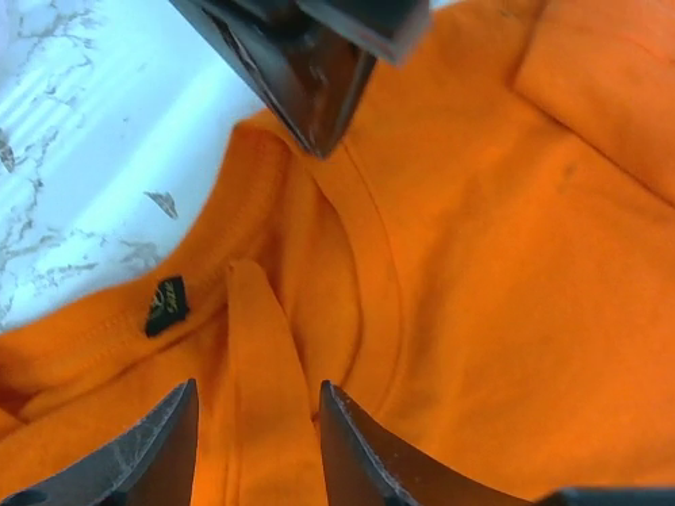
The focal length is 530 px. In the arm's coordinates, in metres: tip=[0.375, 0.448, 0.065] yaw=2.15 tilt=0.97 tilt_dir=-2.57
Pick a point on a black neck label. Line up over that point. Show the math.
Black neck label: at (168, 310)
Spot straight below the gripper: (256, 395)
Error right in the image ~ -0.029 m
Error up in the image ~ 0.029 m
Image right, in the arm's axes = (cos(yaw), sin(yaw)) = (cos(2.15), sin(2.15)) = (-0.547, 0.837)
Image up, in the arm's axes = (-sin(yaw), cos(yaw)) = (-0.837, -0.547)
Move = error right * image right + error up * image up = -0.029 * (-0.547, 0.837) + 0.029 * (-0.837, -0.547) = (-0.008, -0.040) m
Goal = tip + move = (0.375, 0.448) + (-0.008, -0.040) = (0.367, 0.408) m
Distance to move = sqrt((-0.008)**2 + (-0.040)**2) = 0.041 m
Lined up before the move (within 0.02 m)? 0.041 >= 0.02, so no
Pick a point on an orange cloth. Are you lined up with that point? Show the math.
Orange cloth: at (484, 267)
Spot straight below the gripper: (256, 395)
Error right in the image ~ 0.085 m
Error up in the image ~ 0.046 m
Image right, in the arm's axes = (cos(yaw), sin(yaw)) = (cos(2.15), sin(2.15)) = (-0.547, 0.837)
Image up, in the arm's axes = (-sin(yaw), cos(yaw)) = (-0.837, -0.547)
Move = error right * image right + error up * image up = 0.085 * (-0.547, 0.837) + 0.046 * (-0.837, -0.547) = (-0.085, 0.046) m
Goal = tip + move = (0.375, 0.448) + (-0.085, 0.046) = (0.290, 0.494) m
Distance to move = sqrt((-0.085)**2 + 0.046**2) = 0.097 m
Lined up (within 0.02 m)? 0.097 >= 0.02, so no
